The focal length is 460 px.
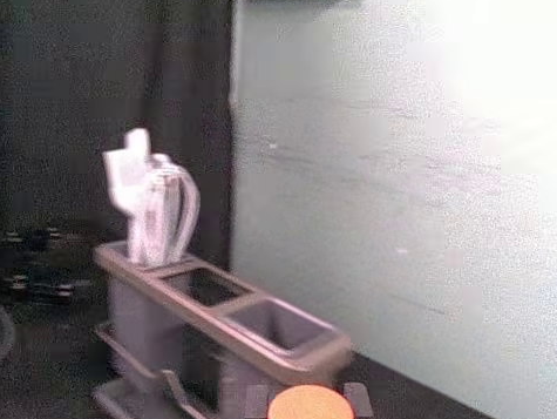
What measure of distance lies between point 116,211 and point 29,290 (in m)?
0.577

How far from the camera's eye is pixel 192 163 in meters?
1.045

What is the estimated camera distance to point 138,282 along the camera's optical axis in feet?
1.167

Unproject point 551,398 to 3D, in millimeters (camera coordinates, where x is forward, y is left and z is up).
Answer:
(719, -436, -301)

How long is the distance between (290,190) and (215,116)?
0.233 m

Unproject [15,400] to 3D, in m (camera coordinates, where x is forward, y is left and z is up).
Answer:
(0.430, 0.253, -0.184)

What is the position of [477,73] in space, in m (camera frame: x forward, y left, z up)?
(0.718, -0.306, 0.209)

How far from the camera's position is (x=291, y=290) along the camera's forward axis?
1029 millimetres

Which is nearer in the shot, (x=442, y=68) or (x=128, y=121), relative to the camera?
(x=442, y=68)

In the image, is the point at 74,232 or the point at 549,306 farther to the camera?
the point at 74,232

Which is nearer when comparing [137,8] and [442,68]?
[442,68]

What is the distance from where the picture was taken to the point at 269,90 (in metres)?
0.984

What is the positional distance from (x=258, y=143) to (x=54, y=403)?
0.701 meters

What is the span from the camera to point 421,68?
772 millimetres

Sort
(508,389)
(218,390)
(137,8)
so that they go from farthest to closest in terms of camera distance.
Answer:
(137,8) > (508,389) > (218,390)

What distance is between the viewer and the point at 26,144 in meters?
0.854

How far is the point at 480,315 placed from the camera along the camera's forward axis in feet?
2.531

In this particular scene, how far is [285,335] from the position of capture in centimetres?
32.8

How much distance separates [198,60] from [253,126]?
0.584 ft

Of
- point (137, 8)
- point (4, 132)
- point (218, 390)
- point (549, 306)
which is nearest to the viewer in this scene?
point (218, 390)

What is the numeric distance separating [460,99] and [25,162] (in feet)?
2.552

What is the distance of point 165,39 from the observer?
3.127 feet

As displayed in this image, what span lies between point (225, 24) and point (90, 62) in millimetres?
286
